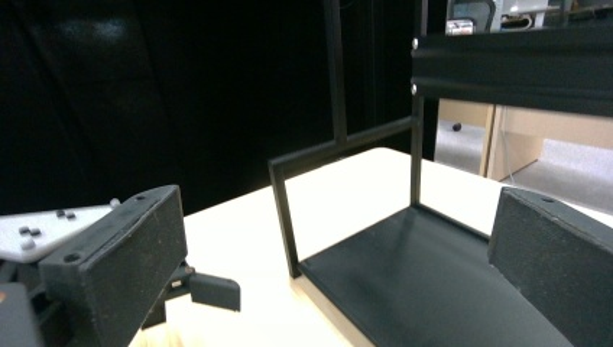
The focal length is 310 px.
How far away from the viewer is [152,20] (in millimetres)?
1137

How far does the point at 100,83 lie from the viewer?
1.11m

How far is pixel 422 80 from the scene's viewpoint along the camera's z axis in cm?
34.4

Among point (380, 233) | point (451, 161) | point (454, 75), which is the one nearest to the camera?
point (454, 75)

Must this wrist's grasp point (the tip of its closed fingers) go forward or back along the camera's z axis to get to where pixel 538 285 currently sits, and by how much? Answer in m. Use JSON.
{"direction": "back", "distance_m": 0.037}

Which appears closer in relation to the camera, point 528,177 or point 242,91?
point 242,91

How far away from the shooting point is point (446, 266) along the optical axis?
341 mm

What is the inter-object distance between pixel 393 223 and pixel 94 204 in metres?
1.24

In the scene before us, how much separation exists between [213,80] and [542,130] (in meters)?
1.50

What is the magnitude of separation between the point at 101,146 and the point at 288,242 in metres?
1.14

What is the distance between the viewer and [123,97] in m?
1.17

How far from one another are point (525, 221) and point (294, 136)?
5.136ft

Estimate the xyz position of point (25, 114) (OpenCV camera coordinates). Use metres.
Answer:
(-0.922, -0.197, 1.026)

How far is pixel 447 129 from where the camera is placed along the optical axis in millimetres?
2623

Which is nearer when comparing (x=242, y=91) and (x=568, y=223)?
(x=568, y=223)

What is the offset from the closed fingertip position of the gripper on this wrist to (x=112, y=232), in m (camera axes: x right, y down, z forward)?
(-0.051, 0.004, -0.045)

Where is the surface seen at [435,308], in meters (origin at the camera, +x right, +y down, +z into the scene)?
(0.121, 0.124, 0.289)

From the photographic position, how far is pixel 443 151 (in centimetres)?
220.2

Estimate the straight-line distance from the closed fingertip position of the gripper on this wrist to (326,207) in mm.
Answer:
390

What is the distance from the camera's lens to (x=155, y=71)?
1.19 metres

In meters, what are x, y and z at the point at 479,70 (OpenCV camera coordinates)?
(0.160, -0.096, 0.286)

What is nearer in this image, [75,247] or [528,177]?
[75,247]

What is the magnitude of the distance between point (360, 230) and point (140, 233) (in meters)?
0.36

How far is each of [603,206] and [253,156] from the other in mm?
1646

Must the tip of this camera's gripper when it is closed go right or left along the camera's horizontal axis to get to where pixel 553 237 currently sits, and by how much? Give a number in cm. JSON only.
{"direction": "right", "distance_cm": 4.7}

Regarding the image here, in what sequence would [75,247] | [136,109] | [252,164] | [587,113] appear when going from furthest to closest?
[252,164]
[136,109]
[587,113]
[75,247]

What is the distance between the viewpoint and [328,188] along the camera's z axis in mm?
558
